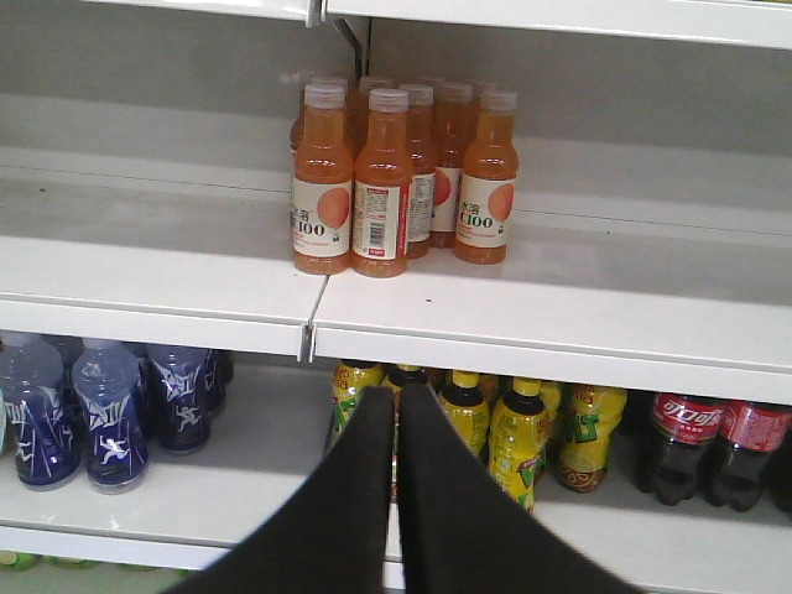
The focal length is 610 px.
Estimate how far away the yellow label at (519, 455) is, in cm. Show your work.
True span ≈ 5.7 cm
Edges: (490, 449), (540, 460)
Apparent span = √((540 - 490)² + (460 - 449)²) = 51 px
Depth = focal length · true span / apparent span = 610 · 5.7 / 51 = 68.2 cm
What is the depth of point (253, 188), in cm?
88.4
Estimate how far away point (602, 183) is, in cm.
85.2
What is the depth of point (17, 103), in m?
0.860
